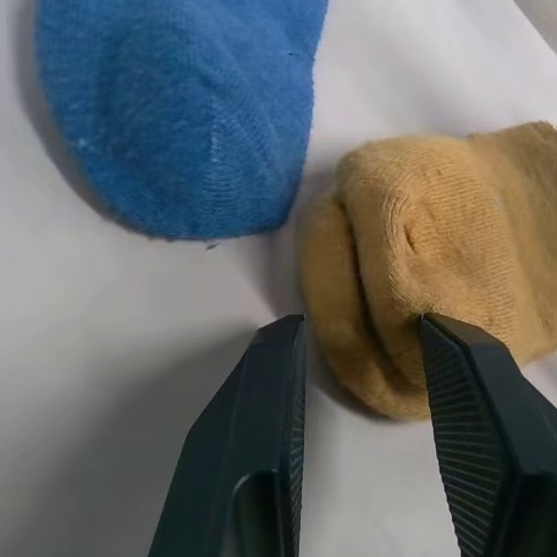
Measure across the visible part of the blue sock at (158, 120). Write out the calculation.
True span ≈ 6.6 cm
Edge pixels: (54, 120), (312, 120)
Span in pixels = 312 − 54 = 258 px
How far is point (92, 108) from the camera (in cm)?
10.0
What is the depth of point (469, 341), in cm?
8.3
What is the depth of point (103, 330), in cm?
9.1
